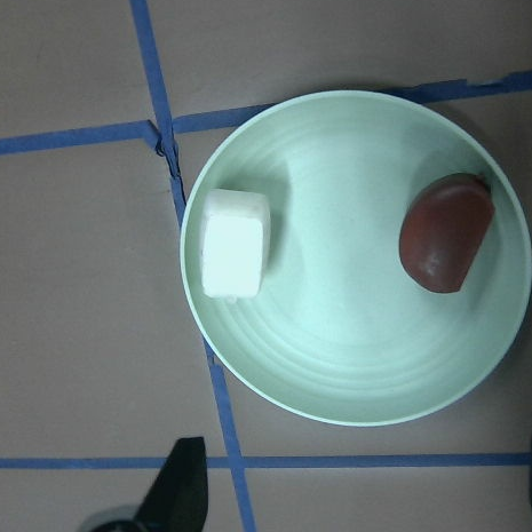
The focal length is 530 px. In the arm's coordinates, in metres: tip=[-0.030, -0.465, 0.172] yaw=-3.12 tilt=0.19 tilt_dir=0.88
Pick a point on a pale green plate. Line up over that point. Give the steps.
Pale green plate: pixel (341, 340)
Where the gripper would land: (379, 283)
Gap right in the image ≈ -0.024 m
Gap up in the image ≈ -0.038 m
Image right, in the arm's axes = (cos(yaw), sin(yaw)) = (cos(-3.12), sin(-3.12)) = (-1.000, -0.022)
Image up, in the arm's axes = (-sin(yaw), cos(yaw)) = (0.022, -1.000)
Move = gap right * image right + gap up * image up = -0.024 * (-1.000, -0.022) + (-0.038) * (0.022, -1.000) = (0.023, 0.039) m
Goal = tip + move = (-0.030, -0.465) + (0.023, 0.039) = (-0.007, -0.426) m
Distance to move = sqrt(0.023^2 + 0.039^2) = 0.045 m
Already lined up (within 0.02 m)? 0.045 >= 0.02, so no
